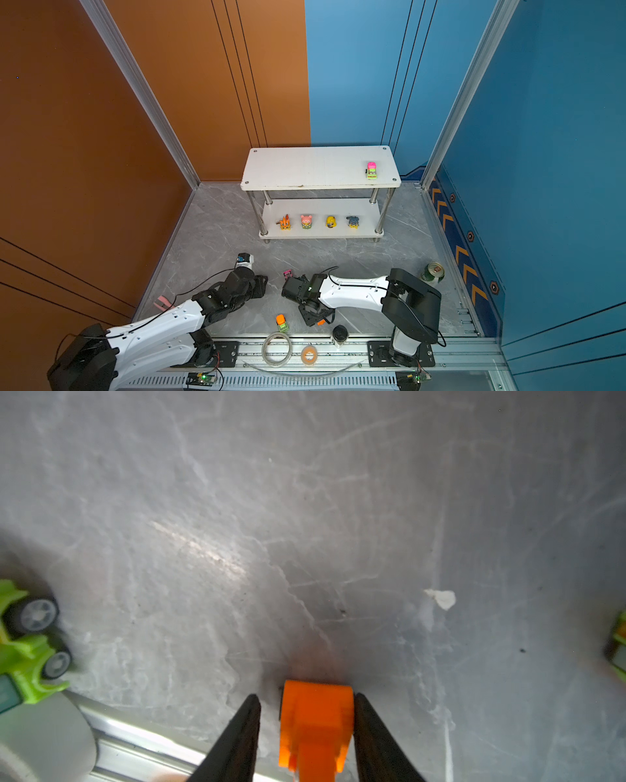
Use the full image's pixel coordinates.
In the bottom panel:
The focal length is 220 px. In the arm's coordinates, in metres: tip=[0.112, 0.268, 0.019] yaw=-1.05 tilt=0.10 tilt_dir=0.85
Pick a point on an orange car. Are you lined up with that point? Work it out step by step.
Orange car: at (317, 715)
Where the gripper would land: (303, 705)
Error right in the image ≈ 0.006 m
Error up in the image ≈ 0.005 m (measured parallel to the ground, though from here the point appears below the landing spot)
Image right, in the arm's axes = (cos(yaw), sin(yaw)) = (cos(-1.05), sin(-1.05)) = (0.498, -0.867)
Image up, in the arm's axes = (-sin(yaw), cos(yaw)) = (0.867, 0.498)
Move = error right × image right + error up × image up = 0.006 × (0.498, -0.867) + 0.005 × (0.867, 0.498) = (0.007, -0.003) m
New position = tip + move = (0.112, 0.268) + (0.007, -0.003) = (0.119, 0.265) m
Distance to move = √(0.007² + (-0.003)²) = 0.008 m
Lined up (within 0.02 m)? 0.008 < 0.02, so yes
